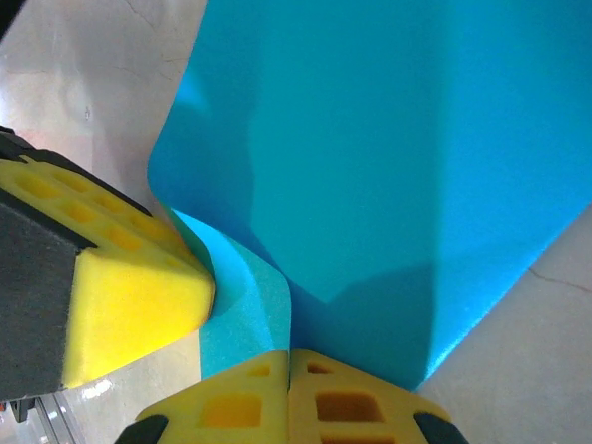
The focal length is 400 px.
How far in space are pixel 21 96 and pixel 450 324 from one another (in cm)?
27.0

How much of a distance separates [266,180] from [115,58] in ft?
0.310

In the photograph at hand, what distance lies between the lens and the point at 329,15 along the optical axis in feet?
0.259

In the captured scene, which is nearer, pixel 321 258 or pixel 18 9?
pixel 321 258

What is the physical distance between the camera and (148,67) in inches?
5.10

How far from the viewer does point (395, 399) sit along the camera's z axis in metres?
0.067

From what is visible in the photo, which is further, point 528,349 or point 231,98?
point 231,98

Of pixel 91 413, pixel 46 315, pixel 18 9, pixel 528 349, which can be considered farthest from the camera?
pixel 91 413

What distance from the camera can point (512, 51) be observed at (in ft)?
0.194

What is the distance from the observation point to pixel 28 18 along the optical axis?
0.683 feet

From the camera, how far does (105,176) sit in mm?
161

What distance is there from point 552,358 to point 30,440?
0.369m

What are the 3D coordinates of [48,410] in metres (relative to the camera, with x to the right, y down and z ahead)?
(-0.167, 0.128, 0.259)

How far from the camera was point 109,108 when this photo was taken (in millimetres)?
152

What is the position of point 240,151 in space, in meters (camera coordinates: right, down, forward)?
(-0.014, -0.018, 0.099)

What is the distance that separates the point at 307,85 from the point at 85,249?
5.9 centimetres

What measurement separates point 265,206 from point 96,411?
6.73 inches

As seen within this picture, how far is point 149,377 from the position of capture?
5.99 inches

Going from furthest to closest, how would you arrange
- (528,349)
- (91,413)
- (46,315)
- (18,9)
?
(91,413)
(18,9)
(46,315)
(528,349)

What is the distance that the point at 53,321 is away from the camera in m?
0.084

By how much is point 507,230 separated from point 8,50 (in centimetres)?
29.9

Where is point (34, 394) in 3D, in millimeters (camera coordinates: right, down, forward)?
(-59, 39, 87)
